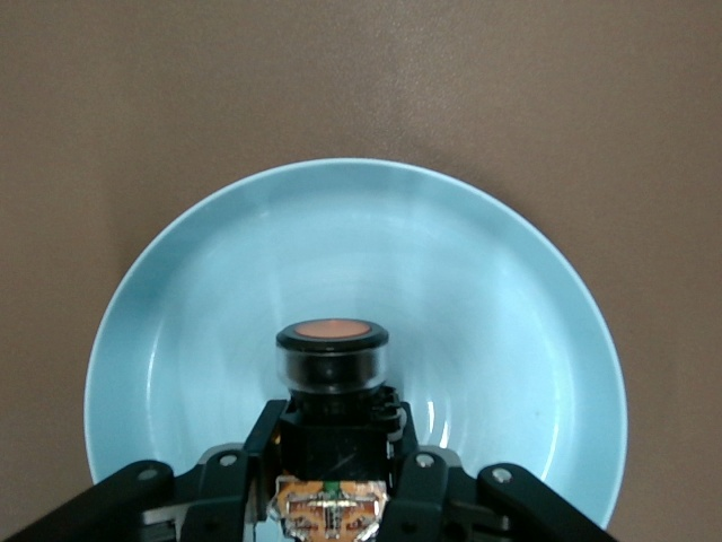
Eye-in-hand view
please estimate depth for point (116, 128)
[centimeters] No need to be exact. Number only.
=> 16
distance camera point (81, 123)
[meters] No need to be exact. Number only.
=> 0.16
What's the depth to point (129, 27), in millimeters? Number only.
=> 158
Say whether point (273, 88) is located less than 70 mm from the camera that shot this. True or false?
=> false
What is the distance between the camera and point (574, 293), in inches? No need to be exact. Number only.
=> 6
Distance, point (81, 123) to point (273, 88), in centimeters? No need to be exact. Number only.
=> 7
